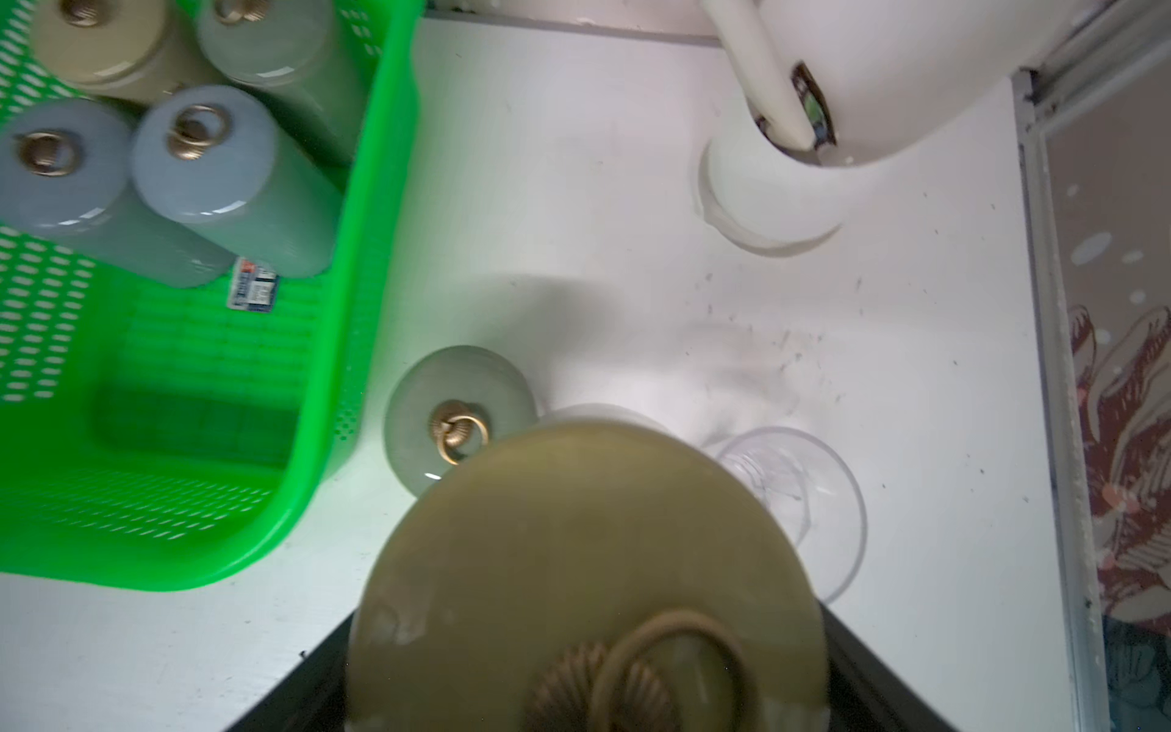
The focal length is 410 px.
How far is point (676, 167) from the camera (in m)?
0.335
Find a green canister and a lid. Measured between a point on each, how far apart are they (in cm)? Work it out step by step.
Green canister: at (274, 47), depth ≈ 24.0 cm
Lid: at (205, 138), depth ≈ 22.1 cm
Difference in the image plane ≈ 6.4 cm
Depth difference = 24.0 - 22.1 = 1.9 cm
Distance = sqrt(difference in the image plane^2 + depth difference^2) = sqrt(6.4^2 + 1.9^2) = 6.7 cm
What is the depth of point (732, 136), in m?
0.250
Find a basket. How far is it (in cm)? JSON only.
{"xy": [180, 410], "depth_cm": 29.1}
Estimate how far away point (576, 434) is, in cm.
6.8
